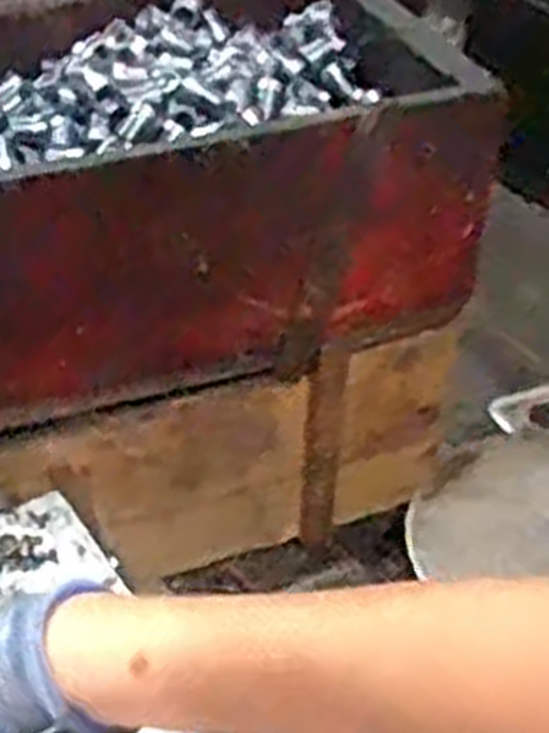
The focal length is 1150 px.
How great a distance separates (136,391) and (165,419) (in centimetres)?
3.1

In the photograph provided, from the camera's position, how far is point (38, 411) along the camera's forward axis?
25.99 inches

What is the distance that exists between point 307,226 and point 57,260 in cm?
14.1

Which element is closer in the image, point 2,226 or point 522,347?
point 2,226

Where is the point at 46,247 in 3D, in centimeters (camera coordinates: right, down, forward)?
(-12.1, -6.3, 60.9)

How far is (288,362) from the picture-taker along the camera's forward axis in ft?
2.35

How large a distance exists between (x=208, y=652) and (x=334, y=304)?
0.39 m

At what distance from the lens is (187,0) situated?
0.78 metres

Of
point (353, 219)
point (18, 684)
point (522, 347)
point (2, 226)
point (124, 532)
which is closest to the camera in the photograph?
point (18, 684)

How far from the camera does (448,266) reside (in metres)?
0.72

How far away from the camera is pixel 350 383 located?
0.75m

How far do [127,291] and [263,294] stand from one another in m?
0.08

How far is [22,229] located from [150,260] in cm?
7.8

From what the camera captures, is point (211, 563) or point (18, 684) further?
point (211, 563)

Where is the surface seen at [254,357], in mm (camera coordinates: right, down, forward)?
(-12, -5, 703)

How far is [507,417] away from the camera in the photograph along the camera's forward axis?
0.88 meters

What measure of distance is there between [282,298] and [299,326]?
0.02 m

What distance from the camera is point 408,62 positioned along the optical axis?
2.477ft

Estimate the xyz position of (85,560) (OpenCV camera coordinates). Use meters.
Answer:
(-0.091, 0.093, 0.543)

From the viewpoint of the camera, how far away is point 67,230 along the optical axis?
1.998 feet

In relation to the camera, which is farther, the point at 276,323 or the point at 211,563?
the point at 211,563

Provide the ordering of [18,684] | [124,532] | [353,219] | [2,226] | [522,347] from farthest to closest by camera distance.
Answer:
[522,347]
[124,532]
[353,219]
[2,226]
[18,684]

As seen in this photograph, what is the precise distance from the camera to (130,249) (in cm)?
63.0
